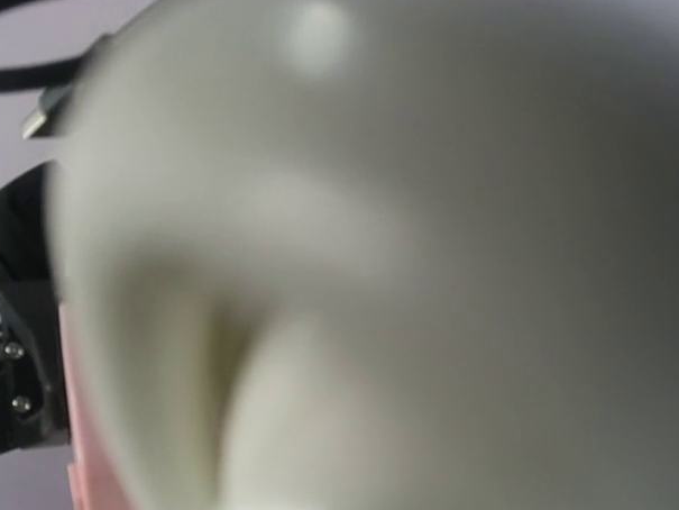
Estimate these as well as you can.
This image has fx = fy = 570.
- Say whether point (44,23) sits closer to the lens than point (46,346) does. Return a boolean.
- false
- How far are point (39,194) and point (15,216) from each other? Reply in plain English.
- The distance separating point (39,194) and point (15,216) is roughly 1.7cm.
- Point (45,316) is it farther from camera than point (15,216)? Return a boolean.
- false
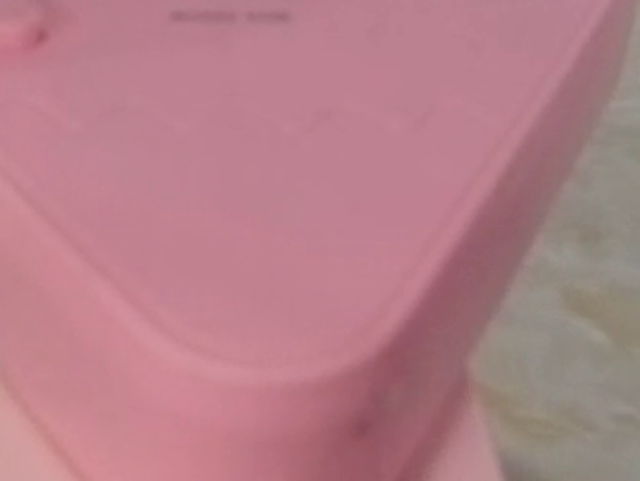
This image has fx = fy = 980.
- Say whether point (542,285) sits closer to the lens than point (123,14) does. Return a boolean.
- false
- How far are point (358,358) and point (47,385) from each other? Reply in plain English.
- The distance separating point (358,358) and point (47,385) is roughly 3.6cm.
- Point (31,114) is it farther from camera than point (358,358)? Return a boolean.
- true
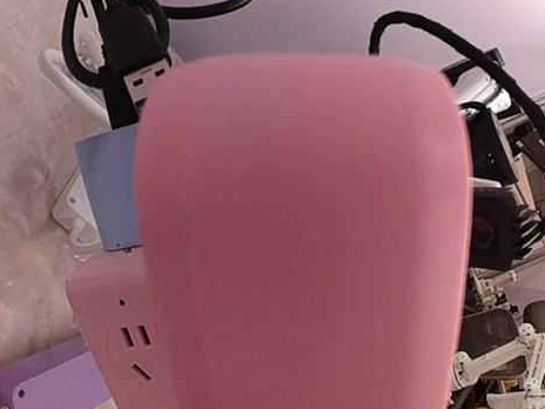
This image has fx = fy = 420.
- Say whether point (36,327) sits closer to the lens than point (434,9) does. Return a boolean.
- true
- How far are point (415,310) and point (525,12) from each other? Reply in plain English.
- The distance separating point (415,310) and point (525,12) is roughly 82.5cm.
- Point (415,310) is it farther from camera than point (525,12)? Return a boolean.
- false
